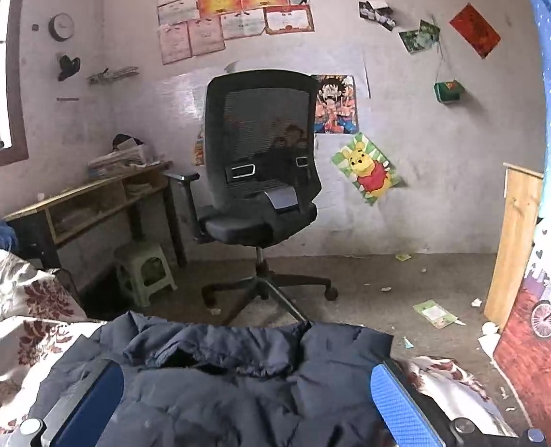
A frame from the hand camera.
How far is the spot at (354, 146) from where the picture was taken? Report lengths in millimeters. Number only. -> 1699
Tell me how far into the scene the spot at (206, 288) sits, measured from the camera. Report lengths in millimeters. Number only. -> 1419
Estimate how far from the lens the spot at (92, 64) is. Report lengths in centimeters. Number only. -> 145.3
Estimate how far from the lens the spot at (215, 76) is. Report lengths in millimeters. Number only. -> 1638
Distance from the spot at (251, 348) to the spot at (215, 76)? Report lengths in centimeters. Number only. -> 169.6
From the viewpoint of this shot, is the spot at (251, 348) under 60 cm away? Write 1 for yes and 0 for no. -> 1
